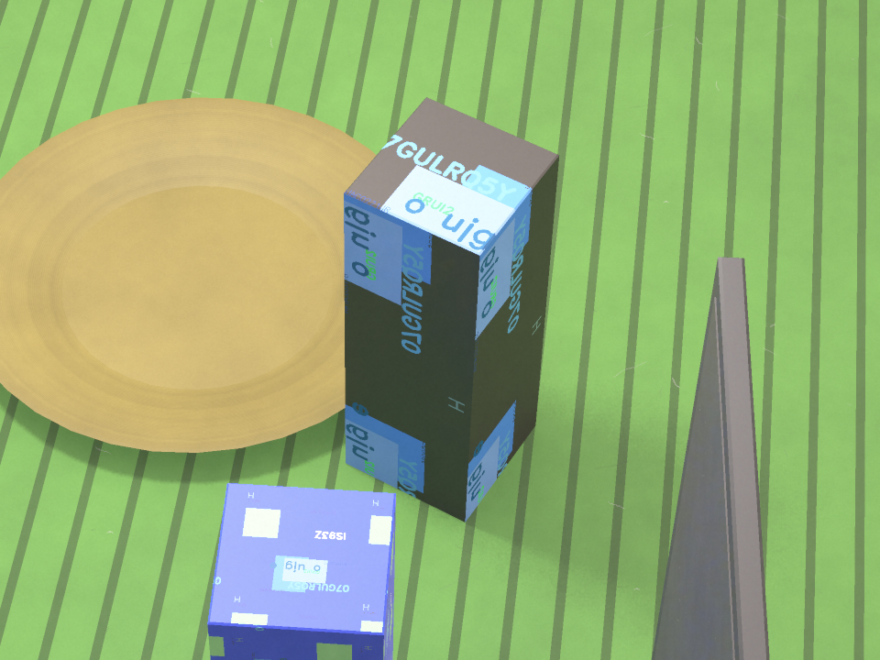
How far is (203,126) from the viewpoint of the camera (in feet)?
4.552

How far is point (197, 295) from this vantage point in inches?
52.06

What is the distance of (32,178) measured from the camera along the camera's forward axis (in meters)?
1.356

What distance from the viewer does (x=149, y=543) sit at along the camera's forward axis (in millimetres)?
1224

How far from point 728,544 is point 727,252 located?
26.66 inches

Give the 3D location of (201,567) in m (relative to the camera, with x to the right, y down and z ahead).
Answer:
(-0.116, 0.116, 1.215)

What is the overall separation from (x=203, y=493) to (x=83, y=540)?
64 mm

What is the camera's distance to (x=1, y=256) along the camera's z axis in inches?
52.09

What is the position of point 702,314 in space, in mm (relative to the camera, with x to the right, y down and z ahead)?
(139, -8, 1328)

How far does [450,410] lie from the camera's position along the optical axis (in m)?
1.176

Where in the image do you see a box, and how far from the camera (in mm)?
(445, 304), 1122 mm

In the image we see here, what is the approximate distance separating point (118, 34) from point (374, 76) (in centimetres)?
15.3

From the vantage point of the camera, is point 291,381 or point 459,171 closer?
point 459,171

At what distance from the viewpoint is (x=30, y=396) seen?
1257 millimetres

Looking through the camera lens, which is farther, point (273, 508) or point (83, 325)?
point (83, 325)

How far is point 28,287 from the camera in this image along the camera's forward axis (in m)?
1.316

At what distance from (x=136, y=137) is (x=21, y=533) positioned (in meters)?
0.261
